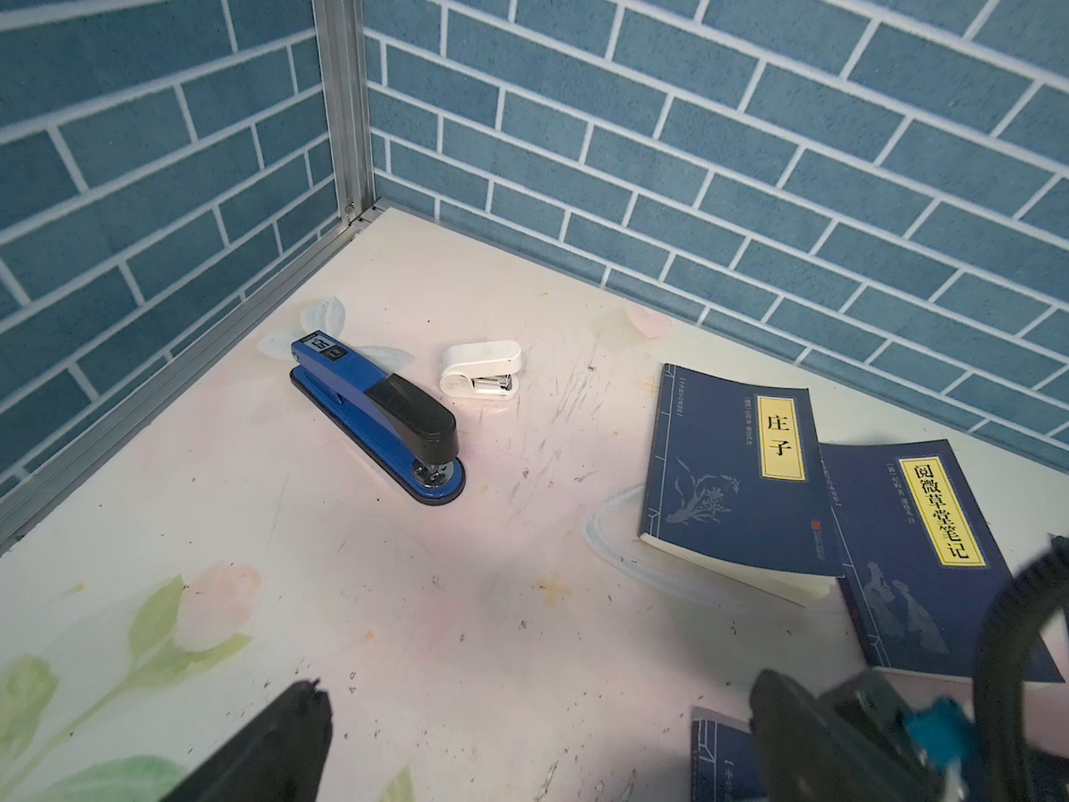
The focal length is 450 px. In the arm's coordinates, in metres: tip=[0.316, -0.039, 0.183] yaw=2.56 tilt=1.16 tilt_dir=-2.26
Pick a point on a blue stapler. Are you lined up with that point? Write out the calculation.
Blue stapler: pixel (376, 417)
Spot straight below the gripper: (455, 761)
Gap right in the picture ≈ -0.075 m
Gap up in the picture ≈ 0.170 m
Picture right, in the arm's axes = (cos(yaw), sin(yaw)) = (cos(2.56), sin(2.56)) = (-0.836, 0.549)
Picture up, in the arm's axes = (-sin(yaw), cos(yaw)) = (-0.549, -0.836)
Move = gap right × picture right + gap up × picture up = -0.075 × (-0.836, 0.549) + 0.170 × (-0.549, -0.836) = (-0.031, -0.183) m
Target = tip + move = (0.316, -0.039) + (-0.031, -0.183) = (0.285, -0.222) m
Length of the move = √((-0.031)² + (-0.183)²) = 0.186 m
Lined up (within 0.02 m)? 0.186 ≥ 0.02, so no
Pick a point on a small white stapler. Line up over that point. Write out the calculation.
Small white stapler: pixel (480, 367)
Spot straight below the gripper: (455, 761)
Gap right in the picture ≈ -0.012 m (as if seen from straight overhead; perspective puts the point's pixel right of the landing spot)
Gap up in the picture ≈ 0.231 m
Picture right, in the arm's axes = (cos(yaw), sin(yaw)) = (cos(2.56), sin(2.56)) = (-0.836, 0.549)
Picture up, in the arm's axes = (-sin(yaw), cos(yaw)) = (-0.549, -0.836)
Move = gap right × picture right + gap up × picture up = -0.012 × (-0.836, 0.549) + 0.231 × (-0.549, -0.836) = (-0.117, -0.200) m
Target = tip + move = (0.316, -0.039) + (-0.117, -0.200) = (0.199, -0.239) m
Length of the move = √((-0.117)² + (-0.200)²) = 0.232 m
Lined up before the move (within 0.02 m)? 0.232 ≥ 0.02, so no
